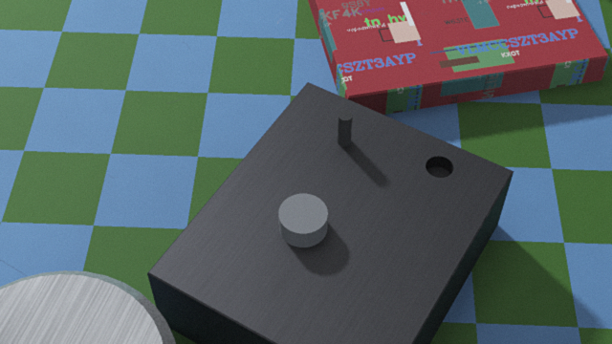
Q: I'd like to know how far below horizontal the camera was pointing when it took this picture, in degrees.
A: 52°
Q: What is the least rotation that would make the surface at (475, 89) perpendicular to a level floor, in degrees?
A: 0°
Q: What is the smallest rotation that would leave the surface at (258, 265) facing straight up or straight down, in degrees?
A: 0°
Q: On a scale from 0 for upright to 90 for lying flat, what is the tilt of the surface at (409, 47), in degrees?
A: 90°
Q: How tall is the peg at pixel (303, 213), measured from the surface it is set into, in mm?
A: 9 millimeters
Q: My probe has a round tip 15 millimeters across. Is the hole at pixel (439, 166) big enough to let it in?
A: No
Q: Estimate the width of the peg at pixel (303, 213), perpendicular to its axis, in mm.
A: 17 millimeters
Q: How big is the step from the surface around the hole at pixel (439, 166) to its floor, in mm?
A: 7 millimeters
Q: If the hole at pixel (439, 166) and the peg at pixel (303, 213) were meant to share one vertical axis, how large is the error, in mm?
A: 58 millimeters
